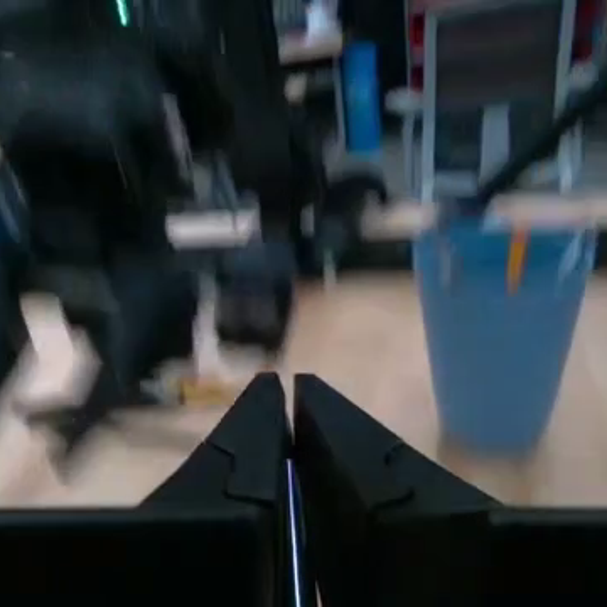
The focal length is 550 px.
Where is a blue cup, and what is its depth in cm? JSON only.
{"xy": [498, 331], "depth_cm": 26.1}
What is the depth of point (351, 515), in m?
0.07
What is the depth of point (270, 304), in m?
0.23
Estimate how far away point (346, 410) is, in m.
0.09
